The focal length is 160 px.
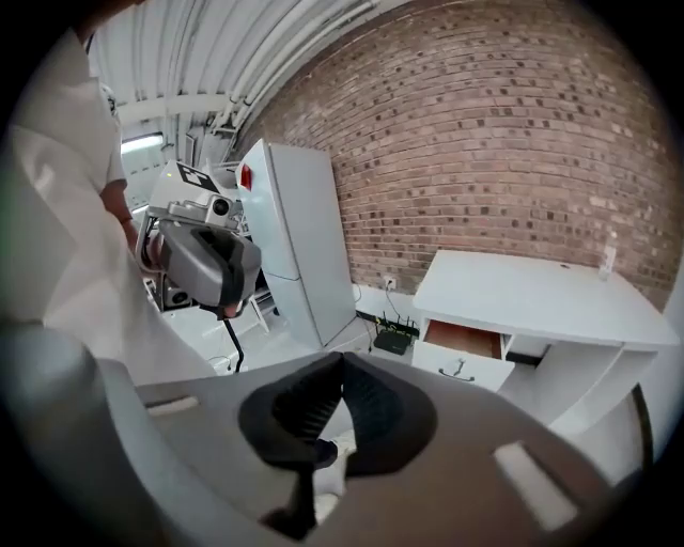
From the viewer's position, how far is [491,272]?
57.0 centimetres

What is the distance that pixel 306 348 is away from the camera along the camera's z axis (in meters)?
1.33

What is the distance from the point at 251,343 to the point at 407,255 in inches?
64.89

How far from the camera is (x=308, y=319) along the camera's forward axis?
3.869ft

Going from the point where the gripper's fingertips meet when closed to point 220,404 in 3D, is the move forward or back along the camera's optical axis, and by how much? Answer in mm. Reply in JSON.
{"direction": "back", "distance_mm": 63}

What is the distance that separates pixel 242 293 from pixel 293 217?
0.97m

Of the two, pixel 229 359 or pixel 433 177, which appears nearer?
pixel 433 177

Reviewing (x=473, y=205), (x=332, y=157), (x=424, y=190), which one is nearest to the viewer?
(x=473, y=205)

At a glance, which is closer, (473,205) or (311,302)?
(473,205)

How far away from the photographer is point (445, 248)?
91.6 cm

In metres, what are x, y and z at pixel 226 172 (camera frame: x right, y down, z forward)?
(-1.429, -1.246, 1.551)

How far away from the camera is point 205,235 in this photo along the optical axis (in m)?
0.13

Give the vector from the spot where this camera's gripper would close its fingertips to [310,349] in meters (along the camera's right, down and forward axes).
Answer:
(-0.262, 0.618, 1.204)

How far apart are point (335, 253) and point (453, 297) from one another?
924 millimetres

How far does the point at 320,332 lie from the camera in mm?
1282

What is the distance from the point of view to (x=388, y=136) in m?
0.83

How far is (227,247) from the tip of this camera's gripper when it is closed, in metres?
0.14

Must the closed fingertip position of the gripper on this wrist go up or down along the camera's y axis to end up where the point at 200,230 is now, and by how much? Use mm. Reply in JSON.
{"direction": "up", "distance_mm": 94}

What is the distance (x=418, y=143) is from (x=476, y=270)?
31.02 inches

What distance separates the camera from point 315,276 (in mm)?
1167

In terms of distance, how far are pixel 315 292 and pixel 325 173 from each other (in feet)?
2.92

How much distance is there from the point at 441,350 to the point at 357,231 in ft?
3.38

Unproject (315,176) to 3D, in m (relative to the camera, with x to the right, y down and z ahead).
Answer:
(-0.179, -0.673, 1.022)

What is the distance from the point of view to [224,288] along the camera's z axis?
0.09 metres

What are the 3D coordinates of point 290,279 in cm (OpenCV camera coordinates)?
(-35.7, 4.5, 109.2)

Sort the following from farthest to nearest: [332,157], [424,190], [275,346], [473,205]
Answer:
[275,346]
[332,157]
[424,190]
[473,205]

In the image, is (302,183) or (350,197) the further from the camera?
(350,197)
